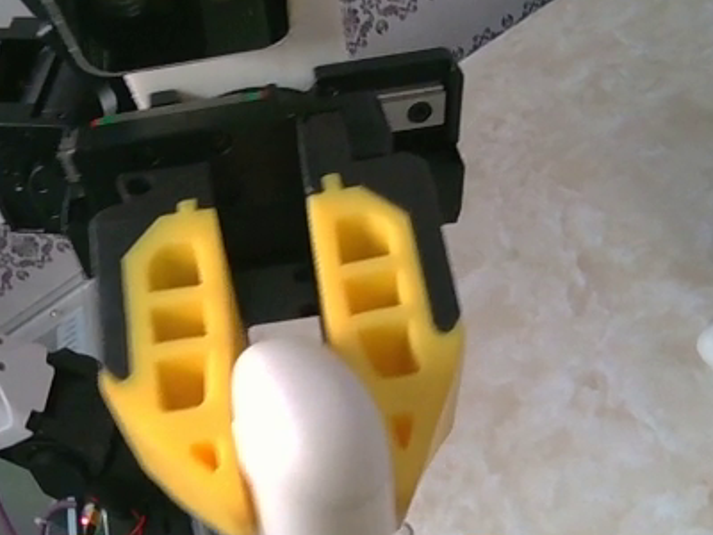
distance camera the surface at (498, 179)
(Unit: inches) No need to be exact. 24
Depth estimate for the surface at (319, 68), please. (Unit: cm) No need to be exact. 17
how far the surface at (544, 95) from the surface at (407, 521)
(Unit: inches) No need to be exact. 15
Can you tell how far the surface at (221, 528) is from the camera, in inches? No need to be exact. 5
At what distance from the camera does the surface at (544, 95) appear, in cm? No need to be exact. 63
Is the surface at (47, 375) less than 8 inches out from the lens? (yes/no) No.
